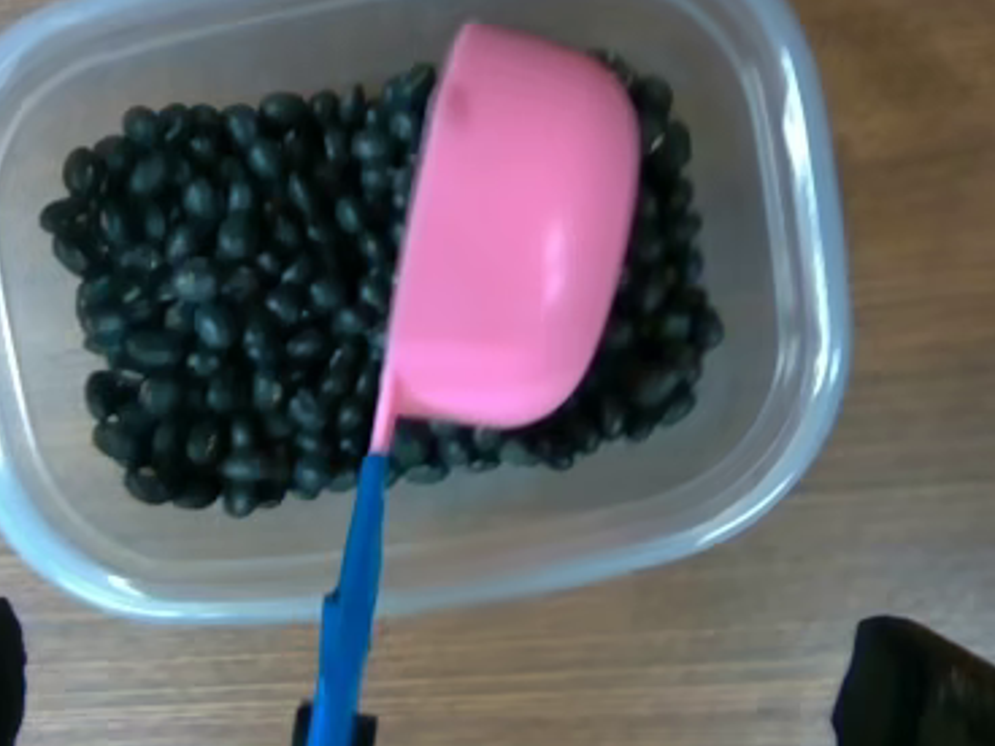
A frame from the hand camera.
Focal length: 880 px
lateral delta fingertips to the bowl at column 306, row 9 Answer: About 2.5 centimetres to the left, I think.
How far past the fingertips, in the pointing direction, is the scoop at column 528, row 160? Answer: The scoop at column 528, row 160 is 6.4 centimetres ahead.
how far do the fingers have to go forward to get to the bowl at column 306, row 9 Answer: Around 9.4 centimetres forward.
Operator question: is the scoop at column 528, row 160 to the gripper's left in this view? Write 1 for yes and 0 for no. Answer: 0
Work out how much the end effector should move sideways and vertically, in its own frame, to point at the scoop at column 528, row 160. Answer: The gripper should go 1.3 centimetres to the right and 3.9 centimetres up.
